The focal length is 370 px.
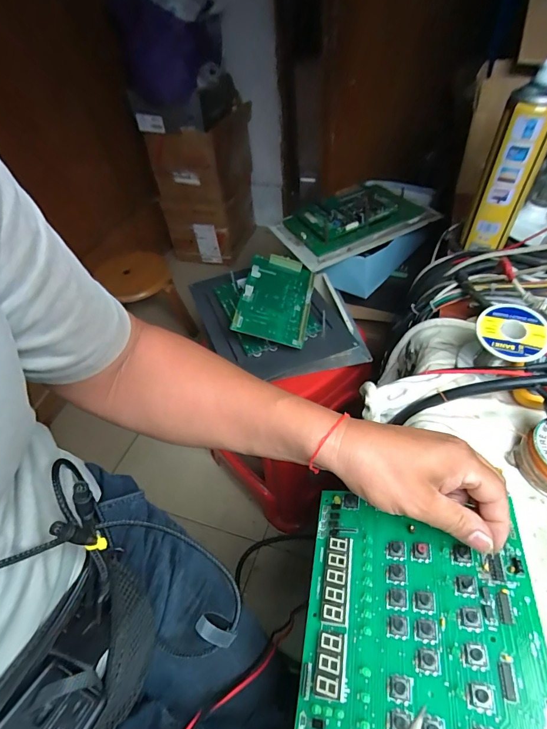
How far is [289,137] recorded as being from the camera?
153.3cm

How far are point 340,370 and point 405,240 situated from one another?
306 millimetres

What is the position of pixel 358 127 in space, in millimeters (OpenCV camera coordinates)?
(251, -685, 1137)

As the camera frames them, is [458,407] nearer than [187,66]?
Yes

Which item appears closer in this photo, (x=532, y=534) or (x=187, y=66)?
(x=532, y=534)

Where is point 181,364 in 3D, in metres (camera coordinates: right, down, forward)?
(-0.078, 0.002, 0.323)

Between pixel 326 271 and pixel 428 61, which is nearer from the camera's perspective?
pixel 326 271

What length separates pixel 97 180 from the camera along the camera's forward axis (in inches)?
59.26

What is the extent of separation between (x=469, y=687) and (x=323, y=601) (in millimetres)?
105

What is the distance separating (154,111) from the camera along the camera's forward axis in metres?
1.285

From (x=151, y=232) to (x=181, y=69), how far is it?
58.9cm

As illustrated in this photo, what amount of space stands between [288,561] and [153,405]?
2.371 ft

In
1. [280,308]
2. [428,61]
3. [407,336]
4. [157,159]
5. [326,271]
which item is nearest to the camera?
[407,336]

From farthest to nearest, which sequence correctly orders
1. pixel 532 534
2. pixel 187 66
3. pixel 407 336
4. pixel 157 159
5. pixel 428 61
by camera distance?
pixel 157 159
pixel 187 66
pixel 428 61
pixel 407 336
pixel 532 534

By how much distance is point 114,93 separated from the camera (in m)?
1.277

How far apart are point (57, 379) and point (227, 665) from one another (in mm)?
312

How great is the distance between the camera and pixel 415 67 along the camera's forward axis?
34.30 inches

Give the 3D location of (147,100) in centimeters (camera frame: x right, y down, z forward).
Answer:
(-39.1, -82.4, 126.8)

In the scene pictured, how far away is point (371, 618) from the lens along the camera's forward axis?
0.256m

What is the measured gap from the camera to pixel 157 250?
169.1 centimetres

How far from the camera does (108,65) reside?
121.5 centimetres

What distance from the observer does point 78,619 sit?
279 mm

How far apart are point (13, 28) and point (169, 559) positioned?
1520 millimetres
